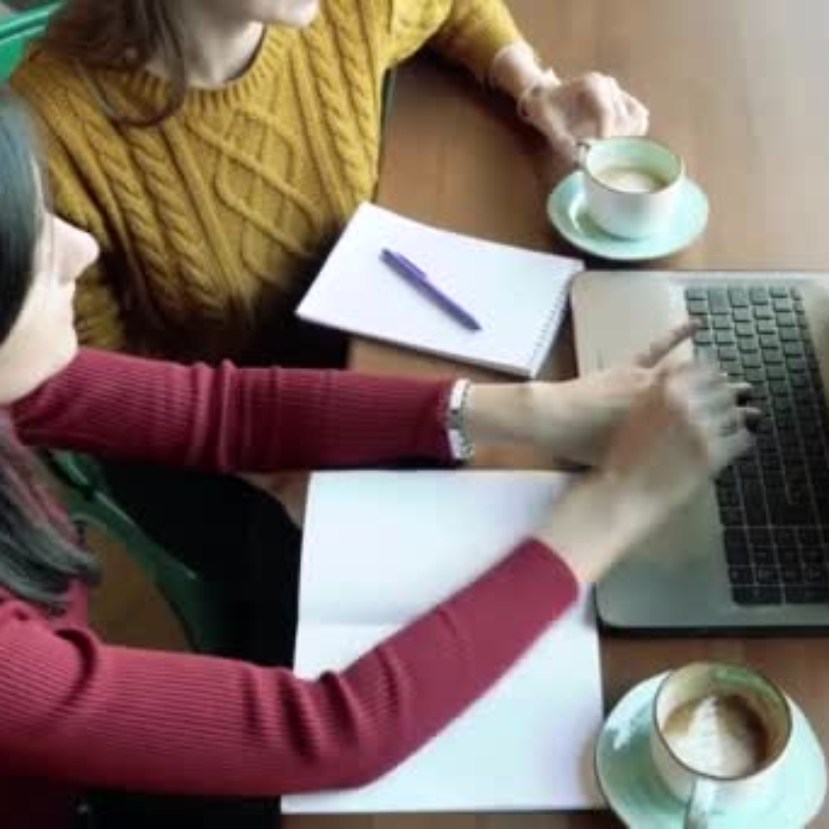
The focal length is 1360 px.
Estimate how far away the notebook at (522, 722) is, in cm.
88.2
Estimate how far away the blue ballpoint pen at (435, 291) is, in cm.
110.6
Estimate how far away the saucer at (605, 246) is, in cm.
117.1
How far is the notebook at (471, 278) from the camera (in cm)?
111.1
